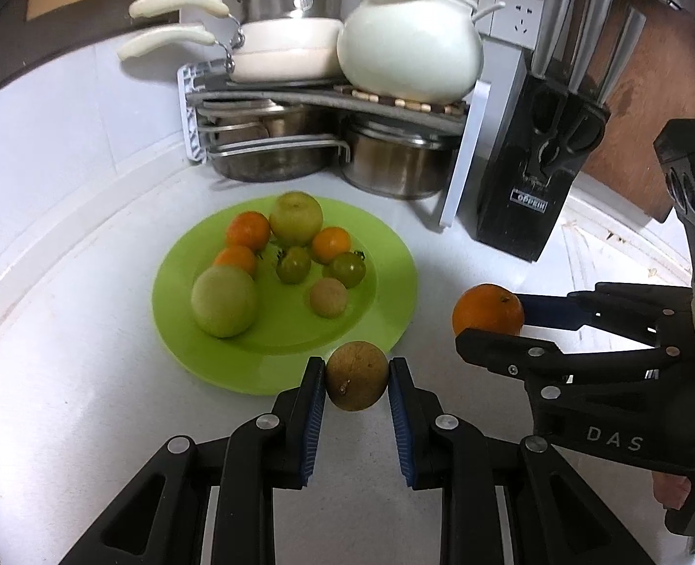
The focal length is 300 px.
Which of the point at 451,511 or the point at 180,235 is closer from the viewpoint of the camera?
the point at 451,511

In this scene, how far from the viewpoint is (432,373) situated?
200 millimetres

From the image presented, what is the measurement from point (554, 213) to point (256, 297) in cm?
30.0

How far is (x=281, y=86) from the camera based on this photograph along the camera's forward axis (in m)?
0.284

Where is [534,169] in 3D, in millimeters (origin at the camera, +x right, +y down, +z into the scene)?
(186, -115, 243)

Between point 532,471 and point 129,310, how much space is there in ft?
0.956

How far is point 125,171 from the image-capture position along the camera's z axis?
0.314m

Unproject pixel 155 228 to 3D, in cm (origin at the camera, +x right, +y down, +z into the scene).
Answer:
(-22.7, -6.4, 29.8)

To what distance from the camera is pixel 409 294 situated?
22.7 centimetres

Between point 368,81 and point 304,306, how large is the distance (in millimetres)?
220

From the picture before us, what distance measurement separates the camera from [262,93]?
0.923 ft

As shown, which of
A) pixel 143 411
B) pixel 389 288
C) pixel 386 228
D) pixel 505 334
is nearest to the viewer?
pixel 505 334

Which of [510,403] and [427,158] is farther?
[427,158]

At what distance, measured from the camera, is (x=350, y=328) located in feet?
0.689

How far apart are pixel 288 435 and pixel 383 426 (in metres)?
0.116

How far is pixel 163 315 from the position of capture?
0.194 m

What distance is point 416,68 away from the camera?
0.214 metres

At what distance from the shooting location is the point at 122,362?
18.0 centimetres

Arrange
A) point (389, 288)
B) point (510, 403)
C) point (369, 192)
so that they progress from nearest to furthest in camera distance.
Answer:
point (510, 403), point (389, 288), point (369, 192)

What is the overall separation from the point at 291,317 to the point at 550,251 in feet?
1.072

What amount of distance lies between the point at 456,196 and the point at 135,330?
316 millimetres

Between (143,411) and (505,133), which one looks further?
(505,133)

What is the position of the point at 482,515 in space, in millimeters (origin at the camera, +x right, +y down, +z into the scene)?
(27, 47, 42)
